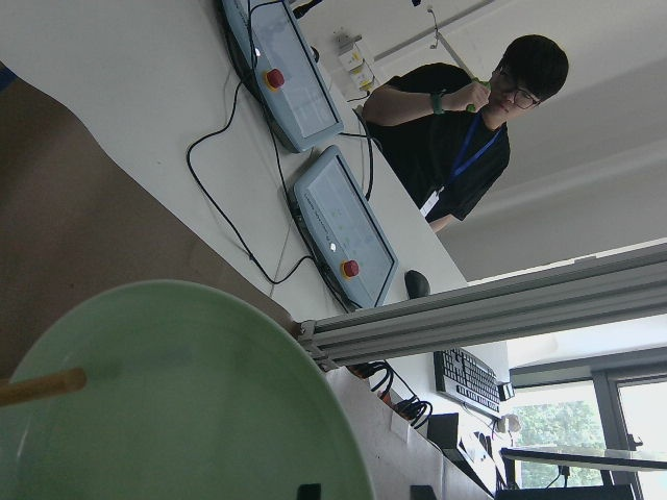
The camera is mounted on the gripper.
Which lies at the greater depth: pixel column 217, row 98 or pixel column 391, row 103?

pixel column 391, row 103

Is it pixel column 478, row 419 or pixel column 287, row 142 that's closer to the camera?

pixel column 287, row 142

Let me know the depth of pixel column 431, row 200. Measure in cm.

161

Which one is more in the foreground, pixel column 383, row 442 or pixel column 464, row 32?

pixel column 383, row 442

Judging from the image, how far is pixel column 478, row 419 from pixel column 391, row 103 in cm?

95

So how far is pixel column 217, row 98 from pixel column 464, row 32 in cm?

191

